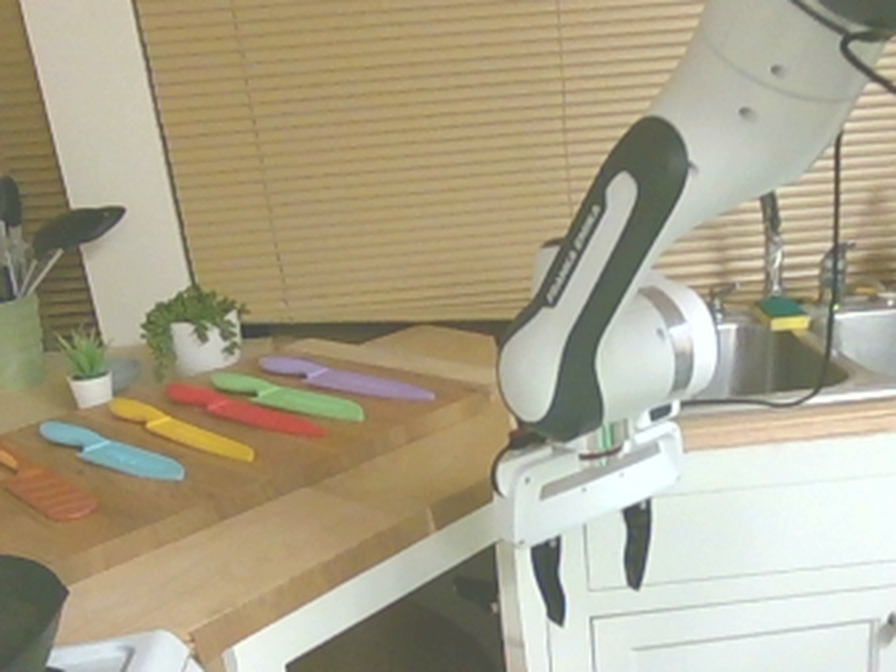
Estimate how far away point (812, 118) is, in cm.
62.1
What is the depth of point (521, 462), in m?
0.891
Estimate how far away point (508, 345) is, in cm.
77.5
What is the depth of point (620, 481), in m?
0.958
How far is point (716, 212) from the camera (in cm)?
66.6
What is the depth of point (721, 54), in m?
0.620
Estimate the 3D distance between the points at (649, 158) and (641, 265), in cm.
7.1
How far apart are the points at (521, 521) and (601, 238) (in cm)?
29.7
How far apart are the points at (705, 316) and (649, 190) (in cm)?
17.9
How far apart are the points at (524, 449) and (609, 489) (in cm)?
10.0
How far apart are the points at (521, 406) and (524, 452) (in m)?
0.131
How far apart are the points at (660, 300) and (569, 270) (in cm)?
11.3
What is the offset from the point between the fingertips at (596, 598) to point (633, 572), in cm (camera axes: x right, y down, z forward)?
3.7, -2.5, 0.8
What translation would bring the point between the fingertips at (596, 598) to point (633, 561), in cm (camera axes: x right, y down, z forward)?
3.6, -3.6, 0.3
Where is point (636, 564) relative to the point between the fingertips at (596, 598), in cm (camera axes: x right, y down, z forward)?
3.9, -3.3, 0.3
